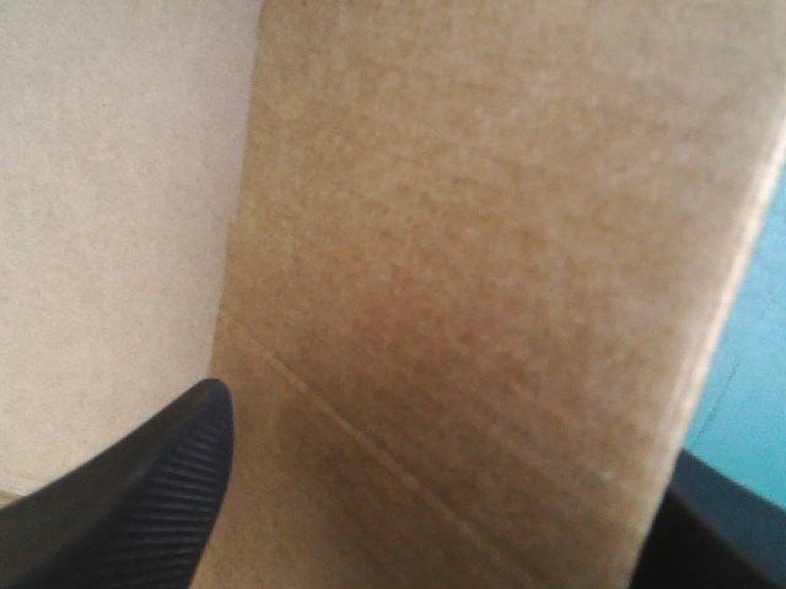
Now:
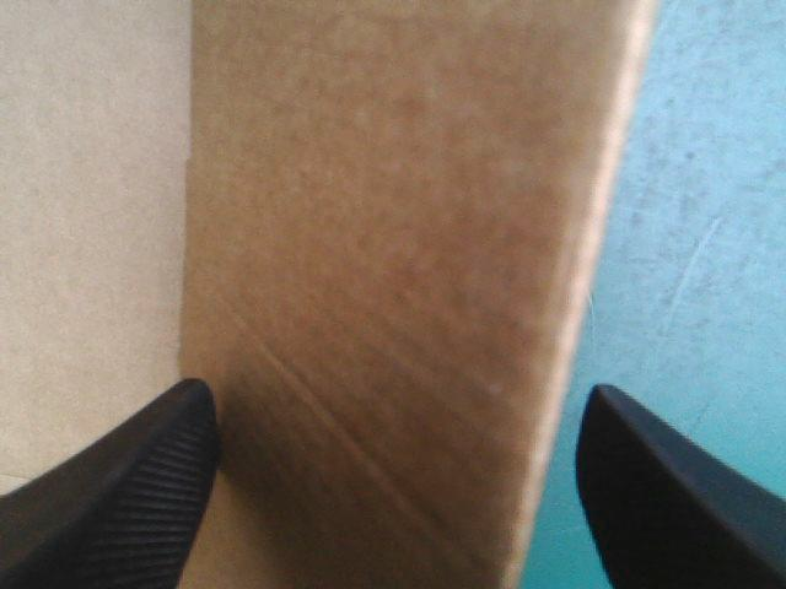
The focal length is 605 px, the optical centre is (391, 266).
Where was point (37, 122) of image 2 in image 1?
[105, 139]
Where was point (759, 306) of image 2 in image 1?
[776, 276]
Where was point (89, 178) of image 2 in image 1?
[152, 188]
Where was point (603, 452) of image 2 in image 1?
on the gripper
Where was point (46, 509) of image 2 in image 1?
on the gripper
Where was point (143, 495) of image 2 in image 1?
on the gripper
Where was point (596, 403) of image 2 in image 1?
on the gripper
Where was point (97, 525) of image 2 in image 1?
on the gripper
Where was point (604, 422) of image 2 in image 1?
on the gripper
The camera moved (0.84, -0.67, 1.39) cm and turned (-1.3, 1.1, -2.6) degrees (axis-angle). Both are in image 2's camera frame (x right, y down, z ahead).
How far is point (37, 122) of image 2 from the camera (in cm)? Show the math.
Match in image 1: (105, 139)
Lens distortion: small
Without the rotation = (105, 139) rotated by (1.3, -1.1, 2.6) degrees = (96, 110)
Parallax in x = 96 - 37 = 59 px
Pixels from centre = 96 - 391 = -295 px
Depth = (focal length × move right - pixels from centre × move ahead) / parallax = (605 × 0.84 - (-295) × 1.39) / 59 = (508.2 - (-410.05)) / 59 = 918.25 / 59 = 15.6 cm
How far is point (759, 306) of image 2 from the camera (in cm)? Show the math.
Match in image 1: (776, 276)
Lens distortion: small
Without the rotation = (776, 276) rotated by (1.3, -1.1, 2.6) degrees = (759, 279)
Parallax in y = 279 - 306 = -27 px
Pixels from centre = 279 - 266 = 13 px
Depth = (focal length × move down - pixels from centre × move ahead) / parallax = (605 × (-0.67) - 13 × 1.39) / (-27) = (-405.35 - 18.07) / (-27) = -423.42 / (-27) = 15.7 cm
